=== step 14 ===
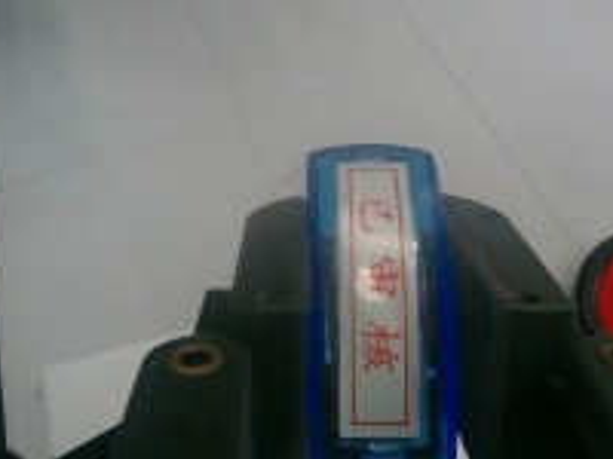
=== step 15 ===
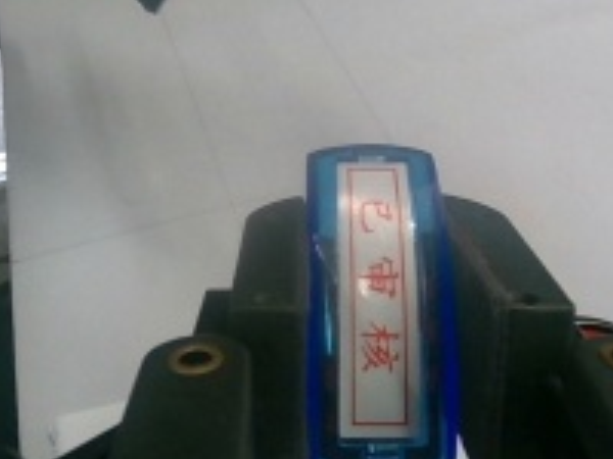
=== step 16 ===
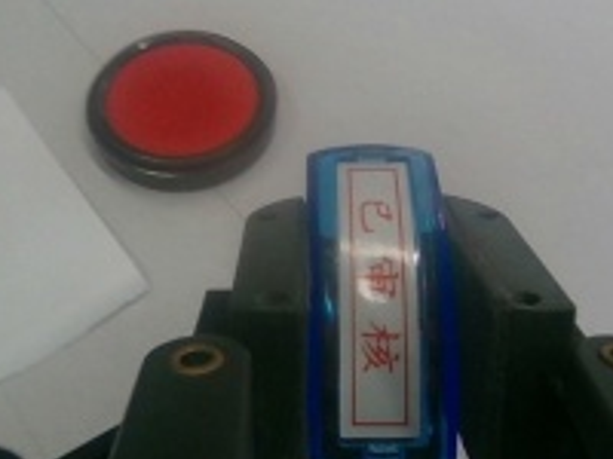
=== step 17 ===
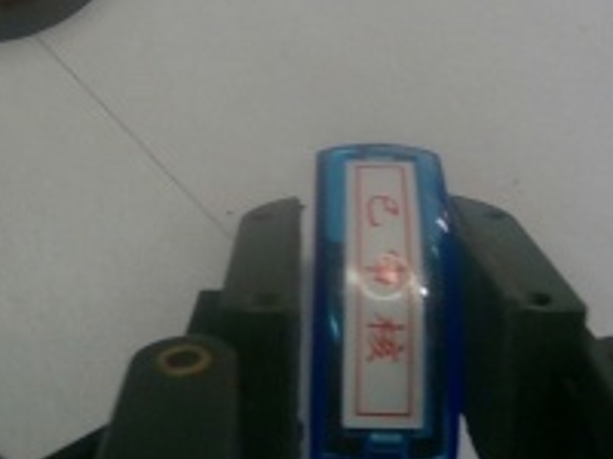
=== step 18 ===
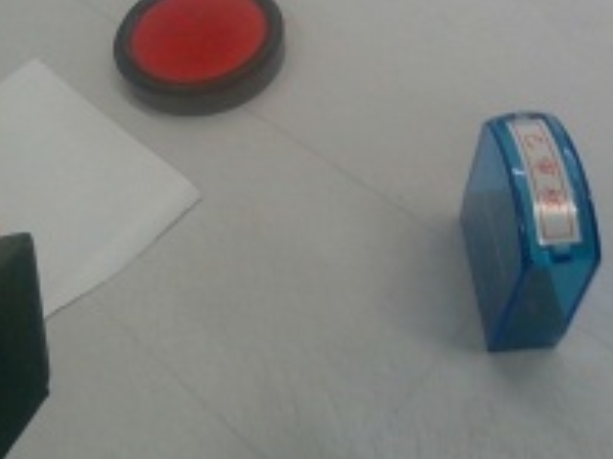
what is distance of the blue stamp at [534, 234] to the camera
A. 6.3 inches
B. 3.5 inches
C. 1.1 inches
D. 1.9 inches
A
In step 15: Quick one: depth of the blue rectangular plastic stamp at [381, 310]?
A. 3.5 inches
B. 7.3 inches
A
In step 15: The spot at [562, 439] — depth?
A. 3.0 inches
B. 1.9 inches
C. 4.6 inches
A
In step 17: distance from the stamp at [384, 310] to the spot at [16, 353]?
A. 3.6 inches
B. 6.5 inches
A
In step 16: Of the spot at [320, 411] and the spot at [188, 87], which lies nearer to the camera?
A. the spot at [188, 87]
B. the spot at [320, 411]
B
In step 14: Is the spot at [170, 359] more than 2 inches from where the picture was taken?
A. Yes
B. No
A
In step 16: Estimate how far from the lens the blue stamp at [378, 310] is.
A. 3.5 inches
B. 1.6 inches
A
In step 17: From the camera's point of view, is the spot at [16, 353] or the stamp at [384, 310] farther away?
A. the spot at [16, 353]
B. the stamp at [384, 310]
A
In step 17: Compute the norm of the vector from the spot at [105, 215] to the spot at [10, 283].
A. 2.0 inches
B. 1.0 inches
B
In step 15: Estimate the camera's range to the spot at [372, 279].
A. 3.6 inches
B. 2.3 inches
A
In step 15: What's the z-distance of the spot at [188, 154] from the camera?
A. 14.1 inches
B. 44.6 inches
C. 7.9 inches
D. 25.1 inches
A
